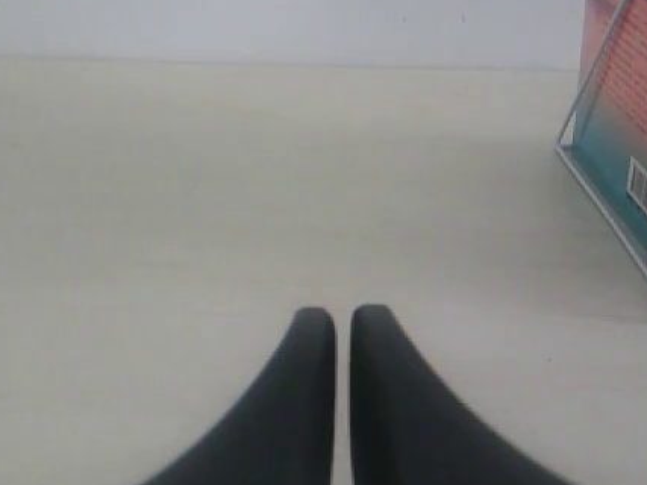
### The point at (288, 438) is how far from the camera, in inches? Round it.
About 3 in.

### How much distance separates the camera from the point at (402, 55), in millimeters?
About 677 mm.

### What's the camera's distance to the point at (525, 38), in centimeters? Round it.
About 66 cm.

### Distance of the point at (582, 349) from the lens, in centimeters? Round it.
About 39 cm.

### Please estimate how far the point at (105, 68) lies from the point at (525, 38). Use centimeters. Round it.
About 38 cm.

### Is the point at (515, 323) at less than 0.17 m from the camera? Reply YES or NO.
NO.

